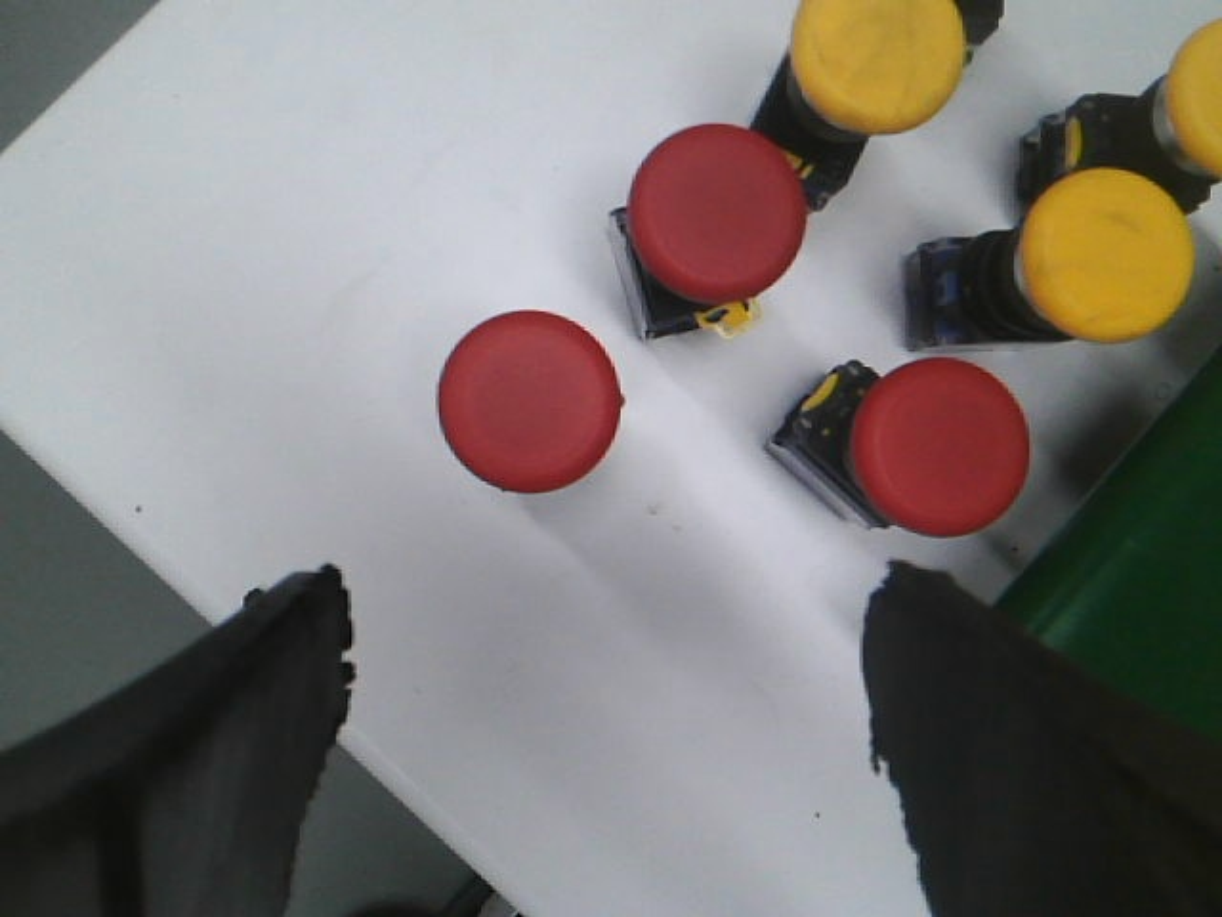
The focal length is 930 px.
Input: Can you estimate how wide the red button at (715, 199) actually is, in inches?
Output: Looks like 1.5 inches.
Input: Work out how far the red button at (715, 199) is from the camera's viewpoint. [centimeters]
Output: It's roughly 19.9 centimeters from the lens.
